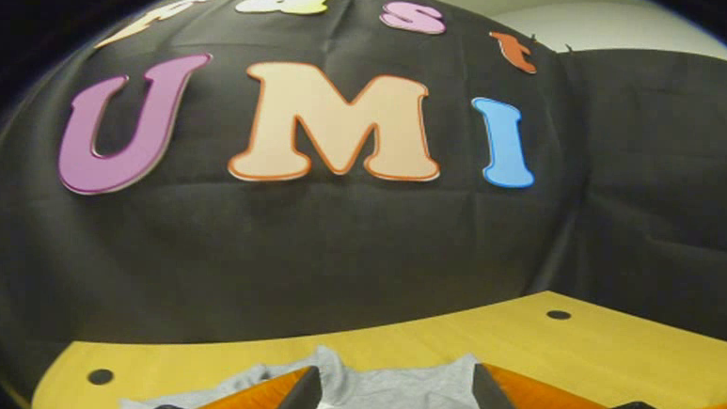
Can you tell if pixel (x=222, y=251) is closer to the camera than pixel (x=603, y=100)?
yes
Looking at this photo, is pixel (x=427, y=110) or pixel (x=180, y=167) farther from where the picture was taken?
pixel (x=427, y=110)
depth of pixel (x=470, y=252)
58.4 cm
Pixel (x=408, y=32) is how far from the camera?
54.4 cm
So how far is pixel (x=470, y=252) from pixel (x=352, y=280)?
25.7 cm
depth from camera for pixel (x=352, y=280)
50.8 cm
